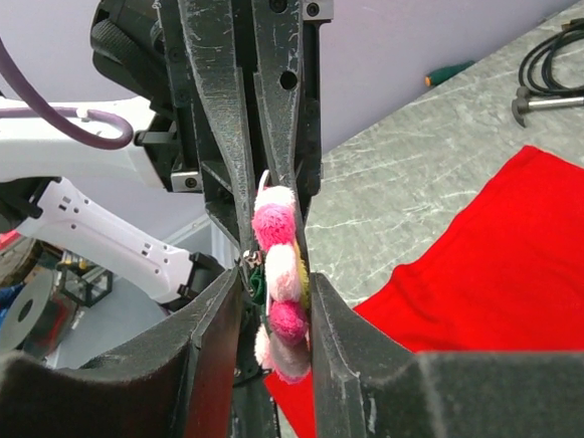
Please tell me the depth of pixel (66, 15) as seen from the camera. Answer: around 610 millimetres
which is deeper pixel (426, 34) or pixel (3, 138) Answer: pixel (426, 34)
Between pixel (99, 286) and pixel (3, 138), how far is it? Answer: around 654 millimetres
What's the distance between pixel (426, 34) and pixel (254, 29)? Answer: around 623 millimetres
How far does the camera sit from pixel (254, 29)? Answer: around 183 millimetres
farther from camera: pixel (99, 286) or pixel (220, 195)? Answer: pixel (99, 286)
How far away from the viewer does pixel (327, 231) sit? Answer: around 687 millimetres
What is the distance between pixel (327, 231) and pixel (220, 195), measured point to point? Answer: around 482 millimetres
